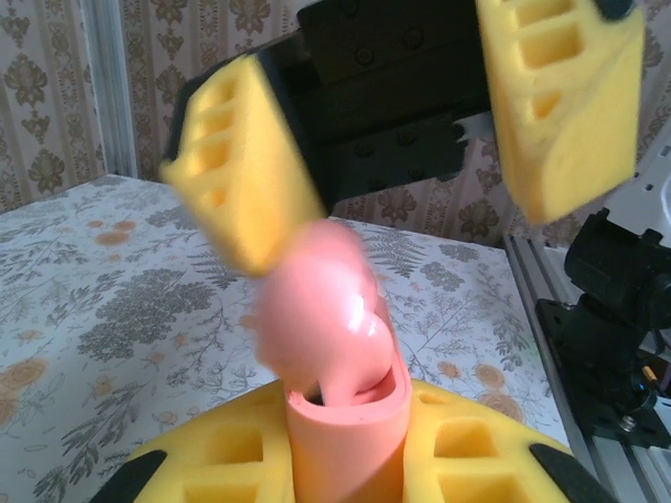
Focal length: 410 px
### delta depth the spot at pixel [249, 197] vs the spot at pixel [245, 431]? Report lengths in cm. Tell me briefly.
The spot at pixel [249, 197] is 2.4 cm farther back.

### How far is it from the spot at pixel [249, 197] over to the spot at pixel [25, 40]? Report lengths in cm. Tell me briefly.
Somewhere around 71.3 cm.

### Estimate depth: the pink case at [329, 325]. Report lengths in cm. Tell me briefly.
Roughly 6.4 cm.

